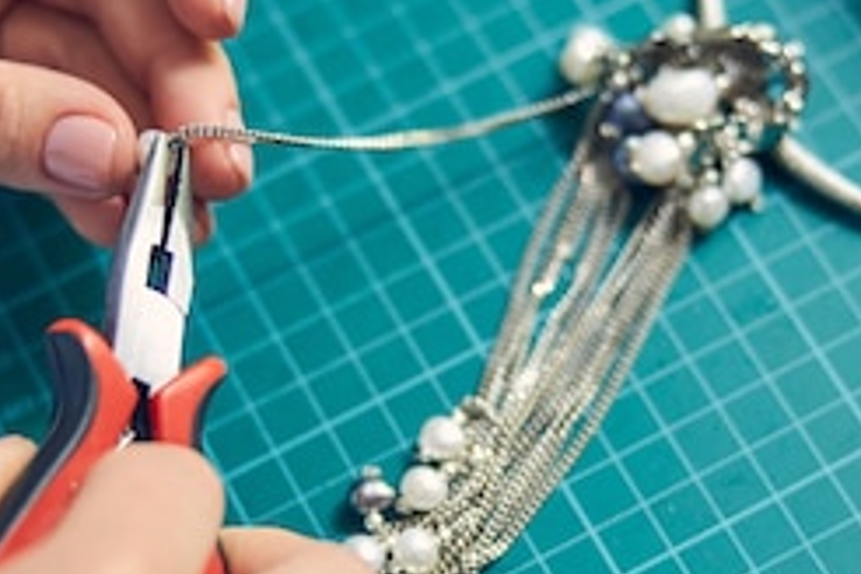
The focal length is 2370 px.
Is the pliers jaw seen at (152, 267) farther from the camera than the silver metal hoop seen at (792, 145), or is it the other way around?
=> the silver metal hoop
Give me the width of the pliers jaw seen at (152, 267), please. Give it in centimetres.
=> approx. 1.1 cm
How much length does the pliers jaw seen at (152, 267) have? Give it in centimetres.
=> approx. 3.7 cm
